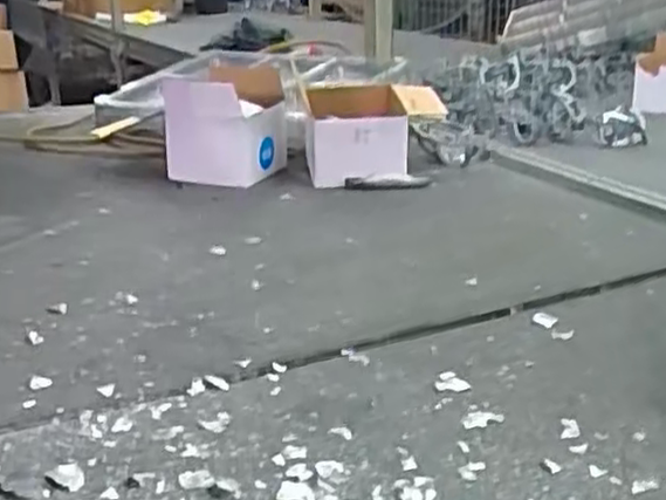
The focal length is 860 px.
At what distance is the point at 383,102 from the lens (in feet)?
3.943

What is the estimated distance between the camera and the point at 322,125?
1.092m

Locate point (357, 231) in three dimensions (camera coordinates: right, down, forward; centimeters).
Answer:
(2.8, -2.1, 96.4)

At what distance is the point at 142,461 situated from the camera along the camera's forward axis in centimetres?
56.0

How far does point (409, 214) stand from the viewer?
1.032 m

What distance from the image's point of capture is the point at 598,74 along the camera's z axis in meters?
1.898

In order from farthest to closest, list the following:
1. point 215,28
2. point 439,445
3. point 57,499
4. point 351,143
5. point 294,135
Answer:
1. point 215,28
2. point 294,135
3. point 351,143
4. point 439,445
5. point 57,499

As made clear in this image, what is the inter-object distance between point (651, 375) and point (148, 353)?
0.398m

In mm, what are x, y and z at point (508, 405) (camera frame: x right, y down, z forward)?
(127, 112, 619)

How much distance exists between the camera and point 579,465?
1.817 ft

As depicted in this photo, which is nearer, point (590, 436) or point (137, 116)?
point (590, 436)

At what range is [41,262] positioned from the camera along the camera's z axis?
0.870m

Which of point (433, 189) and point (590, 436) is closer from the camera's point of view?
point (590, 436)

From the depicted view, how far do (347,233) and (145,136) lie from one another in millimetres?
463

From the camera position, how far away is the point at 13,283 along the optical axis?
0.813 m

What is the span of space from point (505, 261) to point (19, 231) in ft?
1.819

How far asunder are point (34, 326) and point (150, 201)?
1.259 feet

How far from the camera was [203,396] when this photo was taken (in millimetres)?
633

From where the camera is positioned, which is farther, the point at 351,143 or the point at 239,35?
the point at 239,35

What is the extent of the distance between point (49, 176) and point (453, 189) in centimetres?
56.0

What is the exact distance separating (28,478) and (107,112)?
95.1 centimetres

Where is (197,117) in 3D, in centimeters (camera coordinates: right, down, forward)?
(-17.3, -16.8, 109.0)

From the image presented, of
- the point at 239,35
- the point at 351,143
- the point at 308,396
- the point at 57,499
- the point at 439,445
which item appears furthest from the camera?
the point at 239,35
